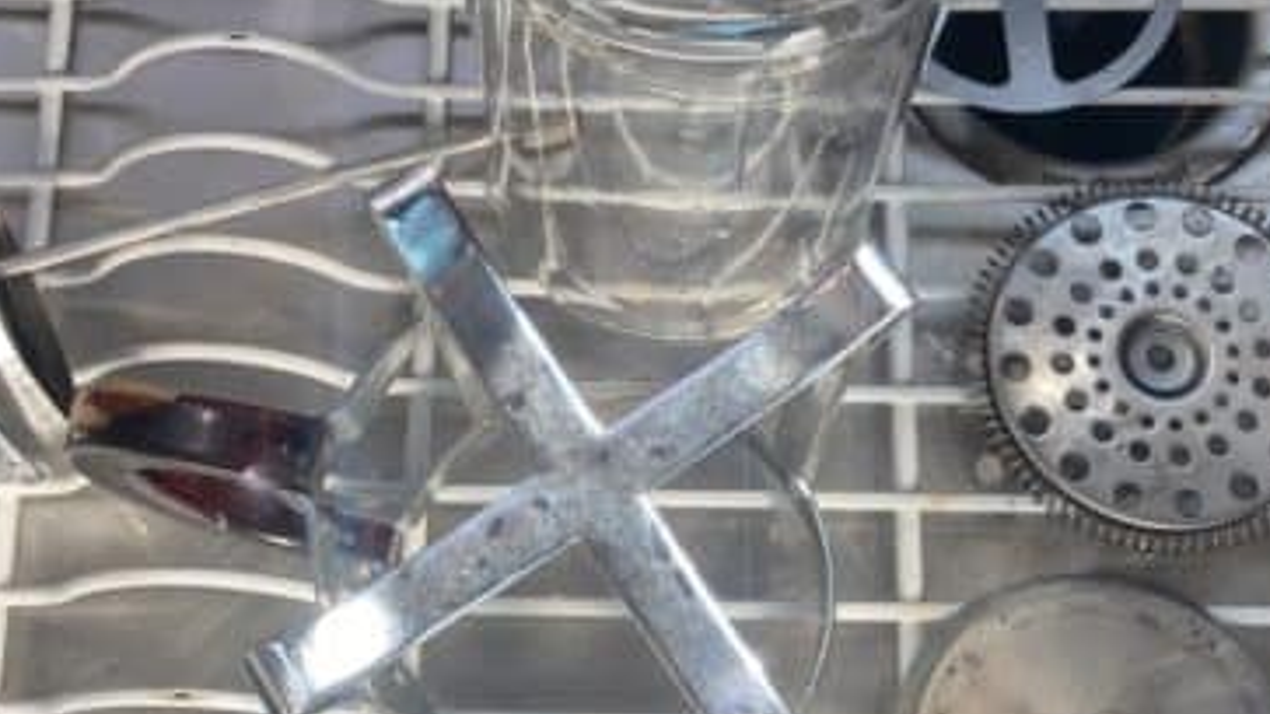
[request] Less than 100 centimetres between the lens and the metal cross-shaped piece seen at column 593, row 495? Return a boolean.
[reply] true
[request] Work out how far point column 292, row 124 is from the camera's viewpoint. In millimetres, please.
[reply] 725
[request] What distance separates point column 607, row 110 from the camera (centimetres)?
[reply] 67.4
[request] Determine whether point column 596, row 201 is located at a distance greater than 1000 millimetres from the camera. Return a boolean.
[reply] false
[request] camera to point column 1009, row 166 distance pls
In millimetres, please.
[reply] 720
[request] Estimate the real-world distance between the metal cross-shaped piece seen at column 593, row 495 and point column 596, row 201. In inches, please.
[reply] 3.8
